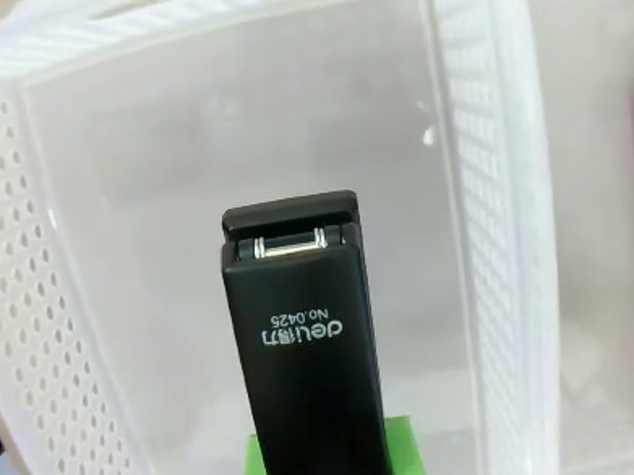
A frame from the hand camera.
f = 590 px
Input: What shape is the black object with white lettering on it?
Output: Long and roughly rectangular
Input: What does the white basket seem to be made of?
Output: It seems to be made of plastic.
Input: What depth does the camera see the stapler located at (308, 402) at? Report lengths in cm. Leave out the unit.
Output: 11.3
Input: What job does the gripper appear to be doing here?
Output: It appears to be holding a stapler over a white bin, either placing it in or lifting it out.
